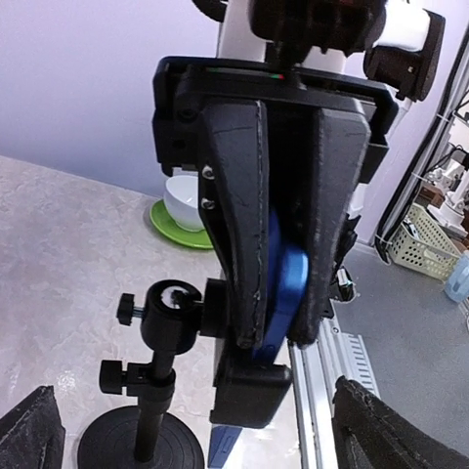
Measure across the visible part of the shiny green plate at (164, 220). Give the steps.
Actual size ≈ 12.3 cm
Opposite edges: (150, 209), (208, 249)
Size in the image = √((208 - 150)² + (249 - 209)²) = 70 px
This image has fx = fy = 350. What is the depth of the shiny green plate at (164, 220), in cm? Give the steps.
Distance from the camera = focal length · actual size / size in the image = 350 · 12.3 / 70 = 61.5 cm
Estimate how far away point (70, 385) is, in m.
0.307
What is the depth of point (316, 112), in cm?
10.8
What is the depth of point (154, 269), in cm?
49.3
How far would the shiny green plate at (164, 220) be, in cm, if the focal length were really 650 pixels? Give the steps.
Distance from the camera = focal length · actual size / size in the image = 650 · 12.3 / 70 = 114.2 cm
